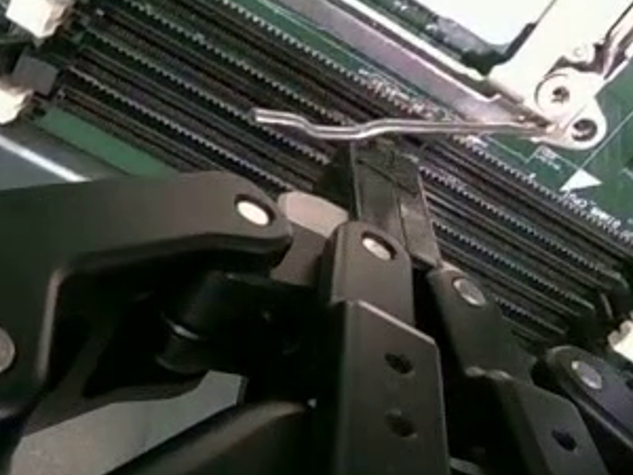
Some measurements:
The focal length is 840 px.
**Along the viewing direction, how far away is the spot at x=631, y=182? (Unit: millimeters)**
184 mm

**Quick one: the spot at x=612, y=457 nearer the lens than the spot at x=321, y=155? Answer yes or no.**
yes

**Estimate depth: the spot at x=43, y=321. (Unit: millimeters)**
79 mm

